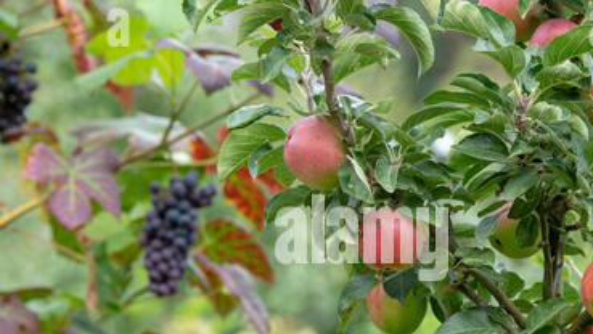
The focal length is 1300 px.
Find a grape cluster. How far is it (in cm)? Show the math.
Pixel: (172, 230)
Opposite edges: (156, 294), (187, 174)
Apparent span = √((187 - 156)² + (294 - 174)²) = 124 px
True span ≈ 16.1 cm
Depth = focal length × true span / apparent span = 1300 × 16.1 / 124 = 168.8 cm
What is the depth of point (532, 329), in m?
1.071
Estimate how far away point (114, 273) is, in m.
1.783
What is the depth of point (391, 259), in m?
1.053
